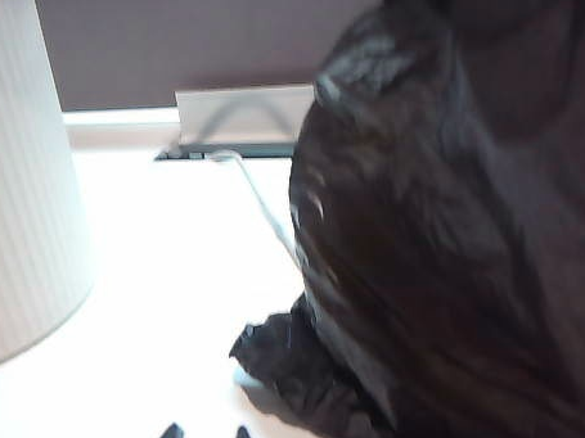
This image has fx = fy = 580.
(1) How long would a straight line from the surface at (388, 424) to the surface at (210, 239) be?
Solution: 28.4 cm
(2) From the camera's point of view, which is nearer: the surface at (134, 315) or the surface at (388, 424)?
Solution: the surface at (388, 424)
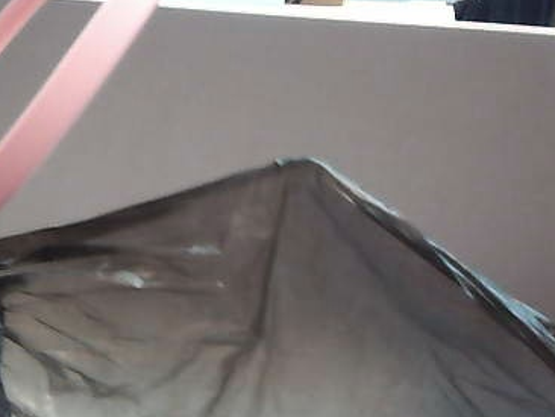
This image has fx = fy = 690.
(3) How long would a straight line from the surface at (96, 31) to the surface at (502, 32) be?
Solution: 39.6 cm
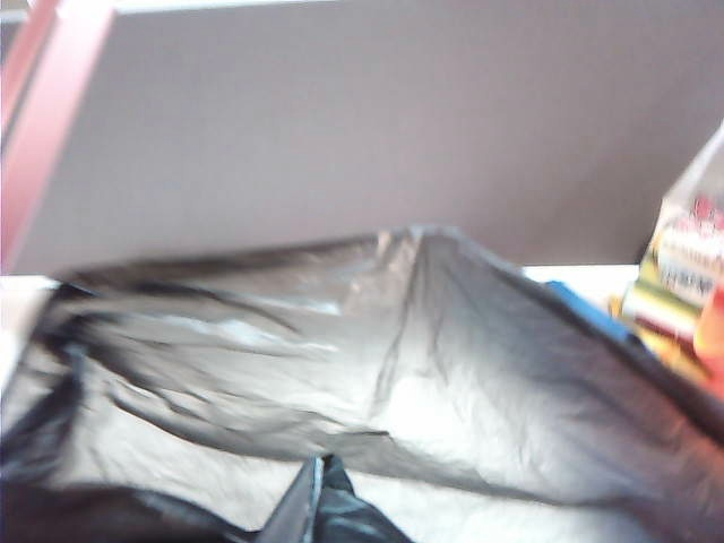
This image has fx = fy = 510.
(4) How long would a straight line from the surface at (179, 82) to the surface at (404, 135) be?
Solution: 24.3 cm
